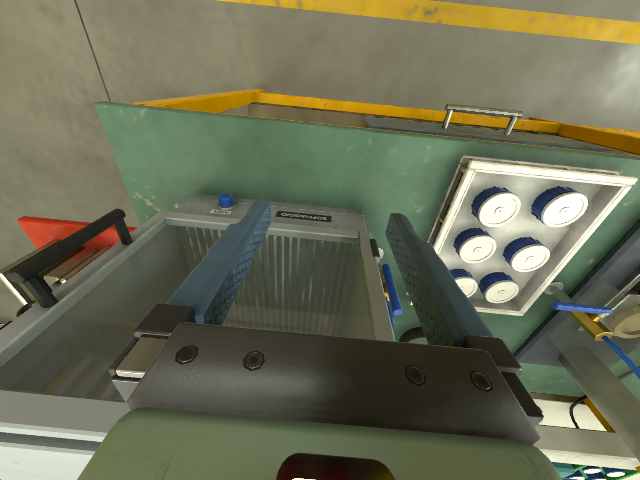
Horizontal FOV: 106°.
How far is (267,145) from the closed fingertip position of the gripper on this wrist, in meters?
0.26

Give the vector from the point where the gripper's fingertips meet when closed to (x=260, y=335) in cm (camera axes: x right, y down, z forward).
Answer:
(-2.2, 3.9, -10.7)

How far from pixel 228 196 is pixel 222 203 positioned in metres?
0.01

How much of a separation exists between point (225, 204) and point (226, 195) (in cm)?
1.5

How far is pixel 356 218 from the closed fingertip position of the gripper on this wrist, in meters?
0.24

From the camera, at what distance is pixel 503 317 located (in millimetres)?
561

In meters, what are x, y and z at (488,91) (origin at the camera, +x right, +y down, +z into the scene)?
(0.722, -0.636, 1.033)

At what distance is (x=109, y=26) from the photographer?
0.98 metres

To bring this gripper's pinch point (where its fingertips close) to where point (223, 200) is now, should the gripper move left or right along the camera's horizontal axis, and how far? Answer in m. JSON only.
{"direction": "left", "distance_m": 0.159}

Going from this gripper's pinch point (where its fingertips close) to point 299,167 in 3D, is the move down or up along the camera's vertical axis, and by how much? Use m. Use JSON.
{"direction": "up", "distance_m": 0.103}

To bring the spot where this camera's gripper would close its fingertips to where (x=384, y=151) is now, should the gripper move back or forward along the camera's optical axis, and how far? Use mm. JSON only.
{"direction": "forward", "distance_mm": 204}

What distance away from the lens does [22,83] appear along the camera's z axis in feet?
3.65

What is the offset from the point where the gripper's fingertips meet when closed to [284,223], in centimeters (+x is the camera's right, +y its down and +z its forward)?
(-6.1, -1.0, 20.0)

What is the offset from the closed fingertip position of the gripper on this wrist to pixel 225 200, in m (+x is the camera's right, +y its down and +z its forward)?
(-0.156, -0.047, 0.215)

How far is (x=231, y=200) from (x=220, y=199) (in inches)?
0.65

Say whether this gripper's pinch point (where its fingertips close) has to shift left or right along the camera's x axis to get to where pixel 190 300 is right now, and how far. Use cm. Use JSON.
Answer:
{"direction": "left", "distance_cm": 5.0}

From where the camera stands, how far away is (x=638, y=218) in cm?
40.9

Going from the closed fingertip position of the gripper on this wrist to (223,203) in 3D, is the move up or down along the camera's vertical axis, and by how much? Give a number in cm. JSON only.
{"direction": "up", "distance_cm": 4.3}

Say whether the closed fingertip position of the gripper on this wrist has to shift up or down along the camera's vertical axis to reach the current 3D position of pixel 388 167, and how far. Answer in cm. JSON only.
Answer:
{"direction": "up", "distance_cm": 10.0}

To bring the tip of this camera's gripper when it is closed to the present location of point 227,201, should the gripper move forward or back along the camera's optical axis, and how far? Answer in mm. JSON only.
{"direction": "forward", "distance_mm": 217}
